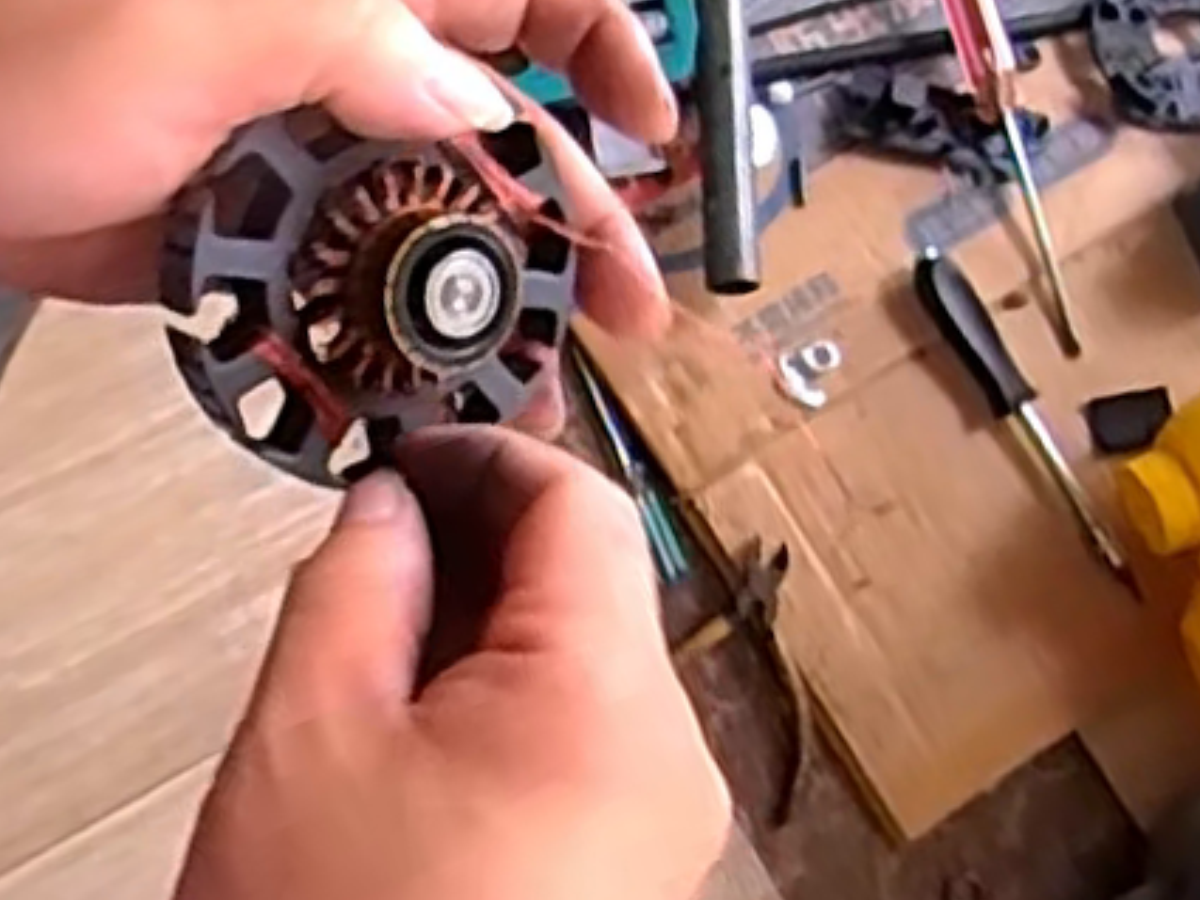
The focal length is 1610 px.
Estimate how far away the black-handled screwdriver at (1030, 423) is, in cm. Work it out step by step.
Edge pixels: (920, 257), (1131, 575)
True size across the line of sight ≈ 17.1 cm
Size in pixels = √((1131 - 920)² + (575 - 257)²) = 382 px
Depth = focal length · true size / size in pixels = 1610 · 17.1 / 382 = 72.1 cm
